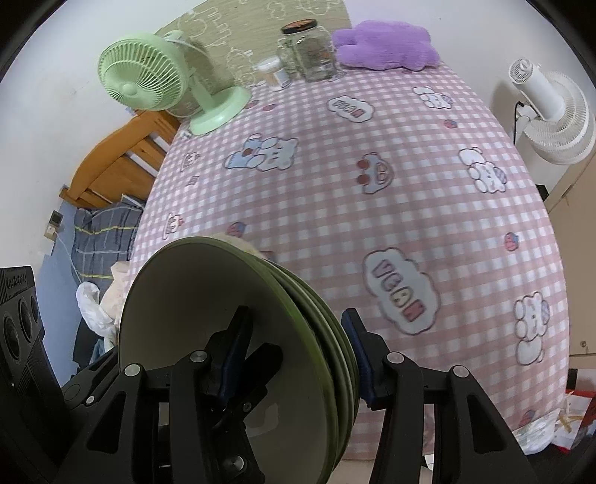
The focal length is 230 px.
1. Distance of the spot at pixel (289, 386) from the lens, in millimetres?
112 millimetres or so.
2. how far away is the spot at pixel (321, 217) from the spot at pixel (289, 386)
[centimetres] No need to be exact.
I get 20 centimetres.
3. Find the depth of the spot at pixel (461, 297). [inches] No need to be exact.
Roughly 7 inches from the viewpoint.
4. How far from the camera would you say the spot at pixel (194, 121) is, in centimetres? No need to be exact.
Depth: 45 centimetres.
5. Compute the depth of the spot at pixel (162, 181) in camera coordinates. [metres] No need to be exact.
0.43 metres or so.
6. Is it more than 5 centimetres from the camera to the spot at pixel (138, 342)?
yes
